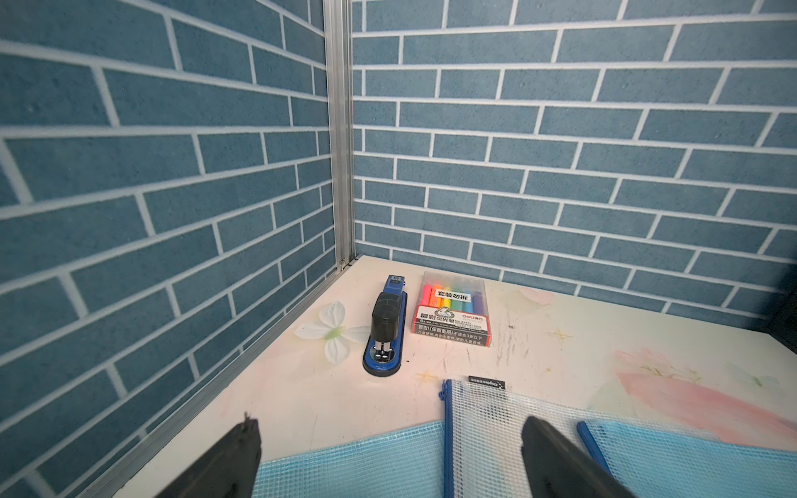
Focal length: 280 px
Query: Can you tell how far the highlighter pack is from the camera, in meters? Digits only.
Result: 0.397
Query: Is the blue cloth at (x=662, y=464) within a radius of 0.5 meters around the gripper fingertips? Return a boolean.
Result: true
Query: Relative to the gripper, how far over to the left or right is the highlighter pack, in meters?
Result: right: 0.088
